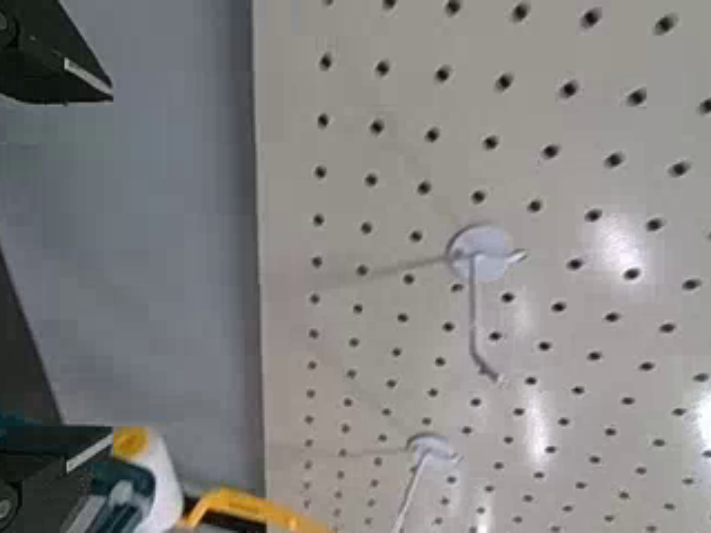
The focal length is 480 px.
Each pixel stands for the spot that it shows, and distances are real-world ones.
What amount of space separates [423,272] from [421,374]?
0.08m

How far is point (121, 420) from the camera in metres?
0.50

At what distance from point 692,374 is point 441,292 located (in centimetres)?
15.1

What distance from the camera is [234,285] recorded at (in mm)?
366

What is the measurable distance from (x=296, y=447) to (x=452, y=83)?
306 mm

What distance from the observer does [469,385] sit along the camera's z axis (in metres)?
0.32

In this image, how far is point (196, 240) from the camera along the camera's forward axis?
35.3cm

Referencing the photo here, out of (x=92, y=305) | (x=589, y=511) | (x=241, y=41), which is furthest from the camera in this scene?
(x=92, y=305)

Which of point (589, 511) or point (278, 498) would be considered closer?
point (589, 511)

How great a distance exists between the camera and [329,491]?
0.42 m

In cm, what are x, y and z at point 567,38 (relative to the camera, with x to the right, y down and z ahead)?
(9.2, -10.0, 21.4)

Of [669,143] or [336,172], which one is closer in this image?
[669,143]

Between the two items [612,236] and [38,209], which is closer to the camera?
[612,236]

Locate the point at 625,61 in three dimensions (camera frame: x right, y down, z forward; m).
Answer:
(0.117, -0.090, 0.213)

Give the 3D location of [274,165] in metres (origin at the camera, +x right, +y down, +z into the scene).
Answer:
(-0.047, -0.058, 0.275)

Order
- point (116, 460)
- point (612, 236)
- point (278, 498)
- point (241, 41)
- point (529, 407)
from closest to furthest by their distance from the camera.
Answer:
point (116, 460) < point (612, 236) < point (241, 41) < point (529, 407) < point (278, 498)

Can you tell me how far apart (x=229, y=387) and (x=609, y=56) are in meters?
0.37

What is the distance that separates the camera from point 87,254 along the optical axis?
386mm

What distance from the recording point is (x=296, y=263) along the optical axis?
30.6 cm

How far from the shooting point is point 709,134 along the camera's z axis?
220mm

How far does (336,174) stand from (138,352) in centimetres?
28.1

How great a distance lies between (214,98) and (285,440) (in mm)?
271

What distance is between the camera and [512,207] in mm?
256
